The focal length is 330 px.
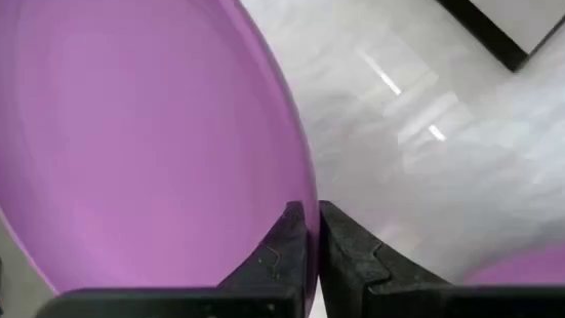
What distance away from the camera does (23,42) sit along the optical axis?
5.92 inches

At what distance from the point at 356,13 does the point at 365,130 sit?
7.7cm

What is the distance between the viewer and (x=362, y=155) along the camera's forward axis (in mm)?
214

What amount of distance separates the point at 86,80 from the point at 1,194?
0.085m

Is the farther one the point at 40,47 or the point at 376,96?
the point at 376,96

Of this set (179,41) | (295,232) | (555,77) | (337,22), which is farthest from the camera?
(337,22)

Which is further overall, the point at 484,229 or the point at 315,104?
the point at 315,104

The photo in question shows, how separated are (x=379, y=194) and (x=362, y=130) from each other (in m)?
0.042

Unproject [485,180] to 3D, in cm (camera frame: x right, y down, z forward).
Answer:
(11.4, 1.2, 18.4)

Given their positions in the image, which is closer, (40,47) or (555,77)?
(40,47)

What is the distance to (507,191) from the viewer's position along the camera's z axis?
180 mm

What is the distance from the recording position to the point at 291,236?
76mm

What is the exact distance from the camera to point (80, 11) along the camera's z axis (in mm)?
131

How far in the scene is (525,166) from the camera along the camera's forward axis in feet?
0.578

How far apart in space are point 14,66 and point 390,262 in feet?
0.609

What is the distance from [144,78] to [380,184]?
0.488 feet

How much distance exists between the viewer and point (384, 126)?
0.208 meters

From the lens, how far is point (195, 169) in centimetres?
13.0

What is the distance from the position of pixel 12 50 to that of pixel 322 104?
16.9cm

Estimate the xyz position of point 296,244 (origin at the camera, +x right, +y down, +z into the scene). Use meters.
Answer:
(0.003, 0.018, 0.071)

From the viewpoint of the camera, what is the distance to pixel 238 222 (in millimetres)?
125

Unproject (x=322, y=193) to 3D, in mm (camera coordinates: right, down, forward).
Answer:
(27, 23, 226)

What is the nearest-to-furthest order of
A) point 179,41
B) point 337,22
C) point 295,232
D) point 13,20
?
point 295,232 < point 179,41 < point 13,20 < point 337,22
